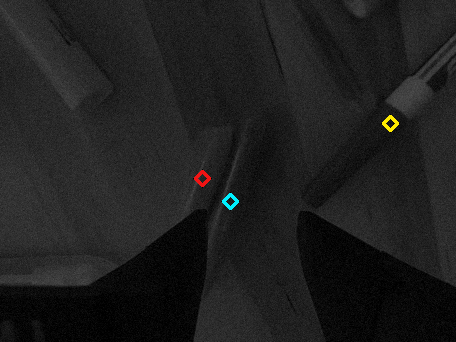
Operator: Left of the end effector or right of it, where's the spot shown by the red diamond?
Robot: left
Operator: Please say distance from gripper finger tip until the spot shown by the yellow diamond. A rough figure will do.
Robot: 6 cm
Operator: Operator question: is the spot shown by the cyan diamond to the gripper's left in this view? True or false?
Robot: true
